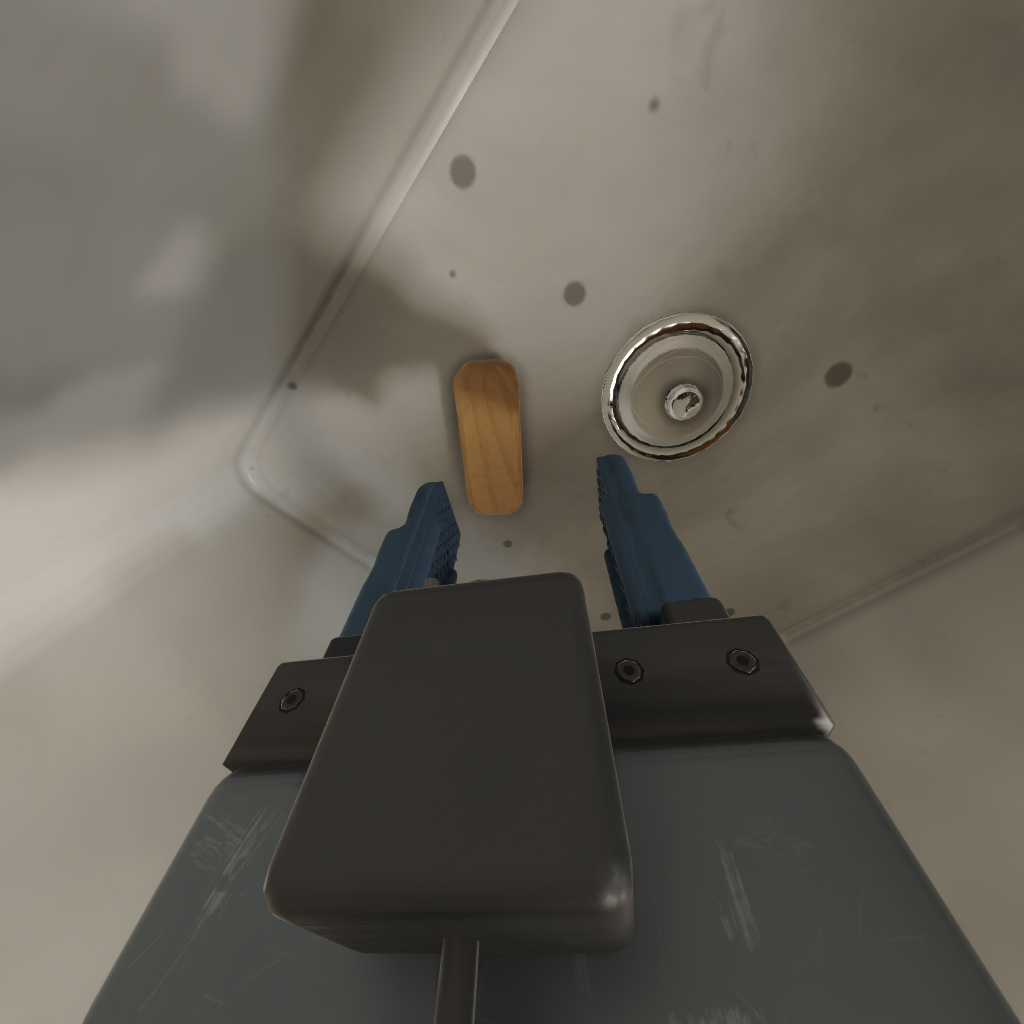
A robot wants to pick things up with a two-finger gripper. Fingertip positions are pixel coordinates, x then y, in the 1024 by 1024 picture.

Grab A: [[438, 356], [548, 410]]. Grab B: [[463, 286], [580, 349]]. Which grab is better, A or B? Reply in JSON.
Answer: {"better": "A", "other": "misses"}

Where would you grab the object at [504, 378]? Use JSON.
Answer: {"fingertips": [[450, 432], [538, 430]]}

